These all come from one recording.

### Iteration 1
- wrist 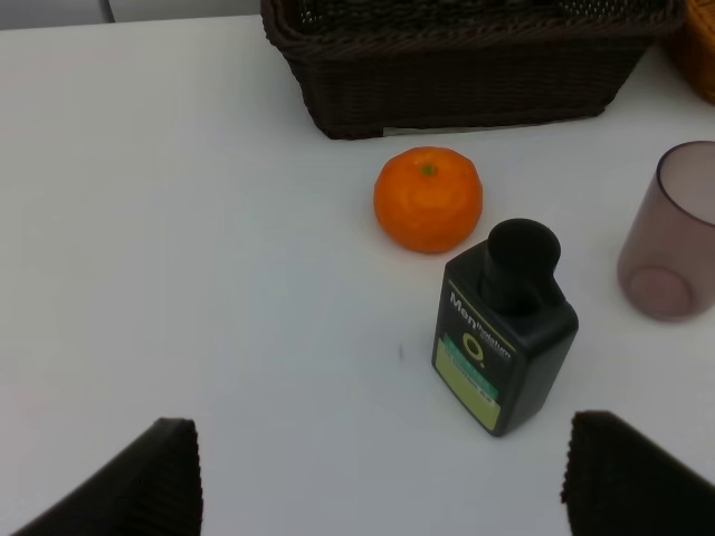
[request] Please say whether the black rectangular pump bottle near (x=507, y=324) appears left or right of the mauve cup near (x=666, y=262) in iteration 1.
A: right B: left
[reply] B: left
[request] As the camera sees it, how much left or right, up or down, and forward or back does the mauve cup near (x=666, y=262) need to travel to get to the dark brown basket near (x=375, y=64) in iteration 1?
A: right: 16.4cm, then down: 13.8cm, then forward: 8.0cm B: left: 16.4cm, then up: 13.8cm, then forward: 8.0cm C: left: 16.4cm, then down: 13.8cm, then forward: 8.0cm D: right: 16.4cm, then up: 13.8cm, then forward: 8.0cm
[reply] B: left: 16.4cm, then up: 13.8cm, then forward: 8.0cm

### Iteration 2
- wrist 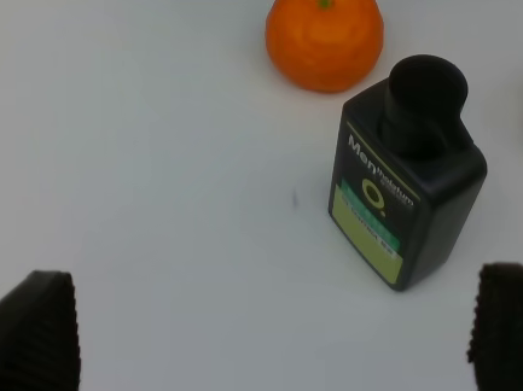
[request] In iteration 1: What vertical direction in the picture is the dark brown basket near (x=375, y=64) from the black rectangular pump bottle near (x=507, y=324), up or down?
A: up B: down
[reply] A: up
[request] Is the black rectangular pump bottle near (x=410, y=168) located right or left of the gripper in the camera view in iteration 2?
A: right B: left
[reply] A: right
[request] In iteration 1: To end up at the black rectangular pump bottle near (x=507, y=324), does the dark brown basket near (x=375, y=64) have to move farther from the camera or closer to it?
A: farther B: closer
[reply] B: closer
